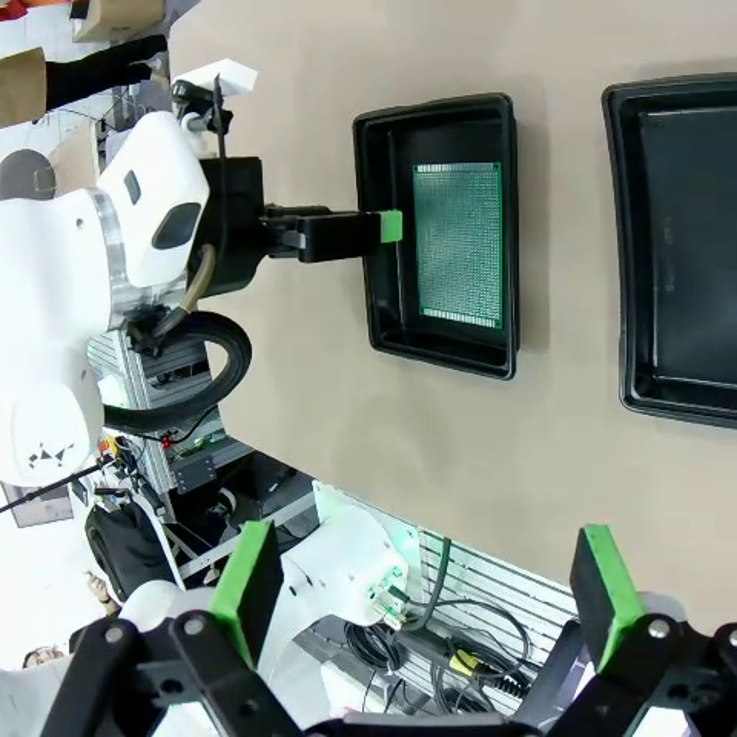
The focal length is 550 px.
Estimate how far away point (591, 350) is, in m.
0.35
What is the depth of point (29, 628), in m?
2.19
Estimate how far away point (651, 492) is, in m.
0.35
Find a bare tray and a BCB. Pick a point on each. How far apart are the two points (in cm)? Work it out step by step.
Bare tray: pixel (734, 229), depth ~ 26.6 cm
BCB: pixel (458, 244), depth ~ 40.0 cm
Gap across the image ~ 14.9 cm
Depth gap = 40.0 - 26.6 = 13.4 cm
Total distance = sqrt(gap across the image**2 + depth gap**2) = sqrt(14.9**2 + 13.4**2) = 20.0 cm
